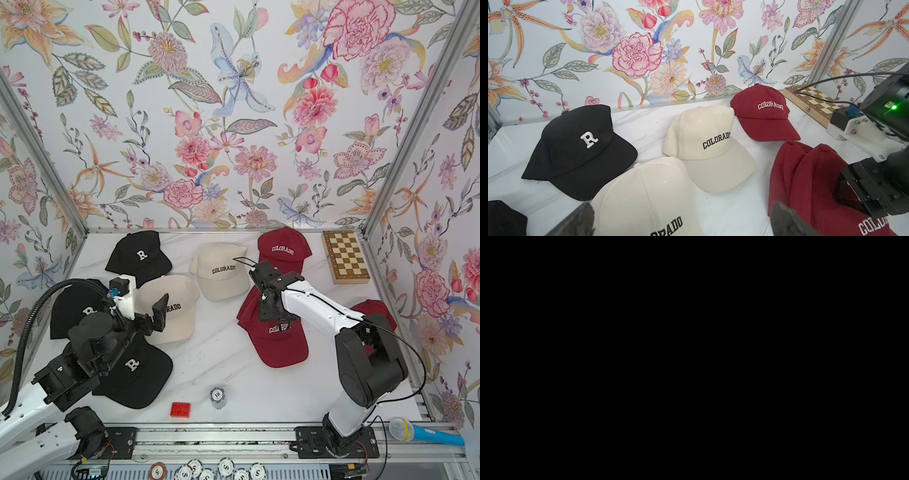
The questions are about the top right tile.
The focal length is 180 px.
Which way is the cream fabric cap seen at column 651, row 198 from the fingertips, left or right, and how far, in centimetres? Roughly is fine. left: 5 cm
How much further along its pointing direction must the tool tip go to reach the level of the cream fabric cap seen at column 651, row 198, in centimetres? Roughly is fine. around 12 cm
